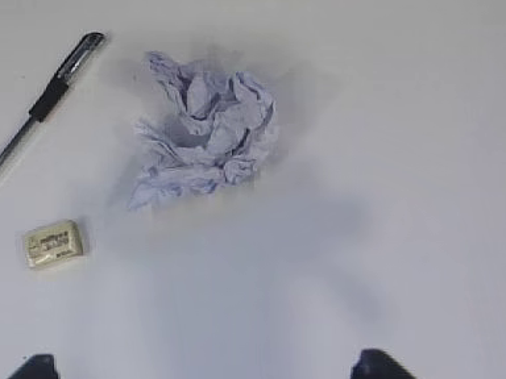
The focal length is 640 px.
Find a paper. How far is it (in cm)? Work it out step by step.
Location: (204, 129)
Edge pixels: (137, 128), (272, 147)
Size in the image = sqrt((272 - 137)**2 + (147 - 128)**2) = 136 px
Physical size ~ 8.1 cm
Depth = focal length * physical size / size in the image = 640 * 8.1 / 136 = 38.1 cm
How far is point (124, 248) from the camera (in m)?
0.389
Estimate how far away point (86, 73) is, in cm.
41.5
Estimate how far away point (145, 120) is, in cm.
39.9
